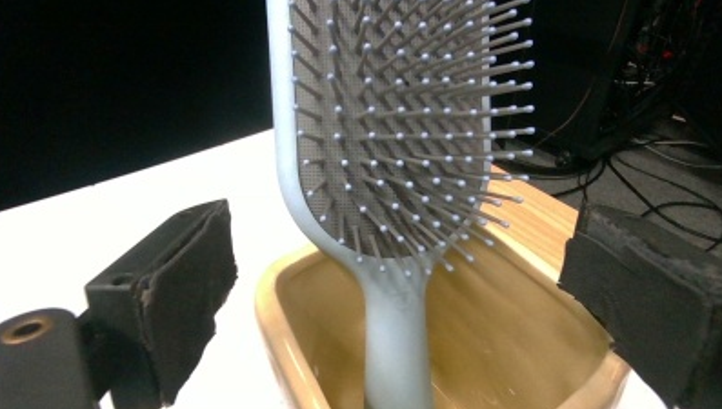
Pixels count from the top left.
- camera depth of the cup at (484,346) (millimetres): 155
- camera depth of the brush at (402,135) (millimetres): 100
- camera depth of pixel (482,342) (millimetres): 155
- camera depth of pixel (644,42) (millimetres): 1405
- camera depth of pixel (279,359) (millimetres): 100
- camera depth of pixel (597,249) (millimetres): 81
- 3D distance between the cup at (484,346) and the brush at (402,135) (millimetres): 99
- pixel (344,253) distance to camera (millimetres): 103
